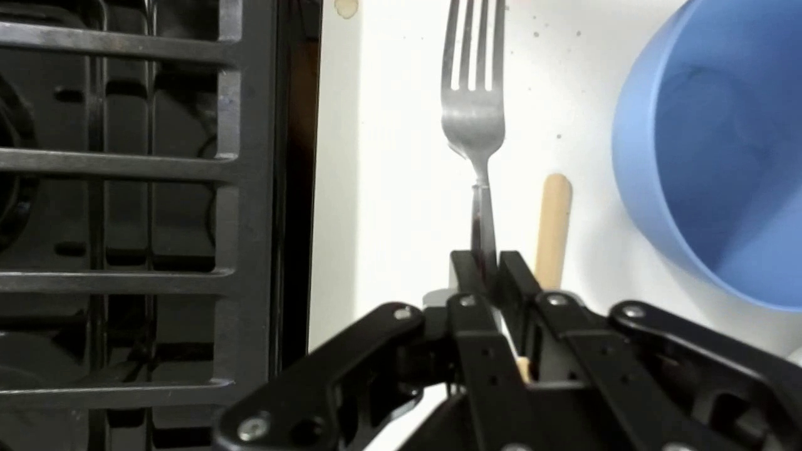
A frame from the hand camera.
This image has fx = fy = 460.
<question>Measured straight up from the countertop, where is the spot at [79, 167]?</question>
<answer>3.8 centimetres</answer>
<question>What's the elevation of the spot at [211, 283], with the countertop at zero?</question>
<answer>3.6 centimetres</answer>
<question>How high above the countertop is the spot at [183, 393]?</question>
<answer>3.7 centimetres</answer>
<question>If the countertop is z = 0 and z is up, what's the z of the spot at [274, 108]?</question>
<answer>3.4 centimetres</answer>
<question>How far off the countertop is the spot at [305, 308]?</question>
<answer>0.0 centimetres</answer>
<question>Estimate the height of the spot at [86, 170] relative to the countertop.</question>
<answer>3.8 centimetres</answer>
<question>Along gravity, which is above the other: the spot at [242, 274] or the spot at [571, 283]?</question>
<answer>The spot at [242, 274]</answer>
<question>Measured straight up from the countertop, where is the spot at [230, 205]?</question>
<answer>3.4 centimetres</answer>
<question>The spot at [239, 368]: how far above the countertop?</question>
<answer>3.6 centimetres</answer>
